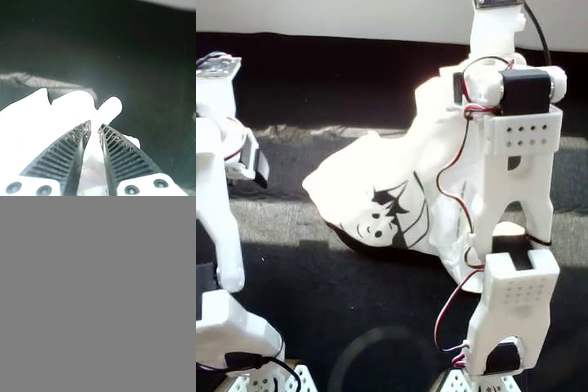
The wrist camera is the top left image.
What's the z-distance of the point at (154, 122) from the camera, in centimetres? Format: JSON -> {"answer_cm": 31}
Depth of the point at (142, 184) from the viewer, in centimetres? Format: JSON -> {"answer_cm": 8}
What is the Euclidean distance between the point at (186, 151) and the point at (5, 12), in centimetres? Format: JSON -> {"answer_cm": 42}
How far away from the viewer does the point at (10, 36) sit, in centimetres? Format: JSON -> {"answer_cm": 35}
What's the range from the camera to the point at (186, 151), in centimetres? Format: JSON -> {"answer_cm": 30}
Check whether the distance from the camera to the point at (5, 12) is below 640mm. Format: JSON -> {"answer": true}
